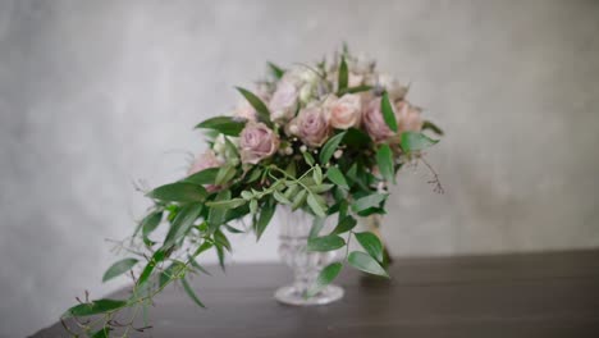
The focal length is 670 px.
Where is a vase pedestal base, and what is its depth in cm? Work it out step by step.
Position in the image: (315, 300)
Endpoints: (275, 296), (342, 295)
Size in pixels = sqrt((342 - 275)**2 + (296 - 295)**2) = 67 px
Actual size ~ 9.0 cm
Depth = focal length * actual size / size in pixels = 670 * 9.0 / 67 = 90.0 cm
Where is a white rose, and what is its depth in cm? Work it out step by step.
Position in the image: (283, 101)
Endpoints: (279, 119), (288, 81)
Size in pixels = sqrt((288 - 279)**2 + (119 - 81)**2) = 39 px
Actual size ~ 4.8 cm
Depth = focal length * actual size / size in pixels = 670 * 4.8 / 39 = 82.5 cm
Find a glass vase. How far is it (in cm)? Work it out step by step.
Position in the image: (302, 260)
Endpoints: (288, 208), (314, 304)
Size in pixels = sqrt((314 - 288)**2 + (304 - 208)**2) = 99 px
Actual size ~ 13.2 cm
Depth = focal length * actual size / size in pixels = 670 * 13.2 / 99 = 89.3 cm
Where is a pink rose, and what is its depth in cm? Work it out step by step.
Position in the image: (375, 122)
Endpoints: (370, 101), (383, 140)
Size in pixels = sqrt((383 - 370)**2 + (140 - 101)**2) = 41 px
Actual size ~ 5.0 cm
Depth = focal length * actual size / size in pixels = 670 * 5.0 / 41 = 81.7 cm
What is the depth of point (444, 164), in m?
1.202
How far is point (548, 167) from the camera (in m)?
1.190
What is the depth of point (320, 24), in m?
1.216
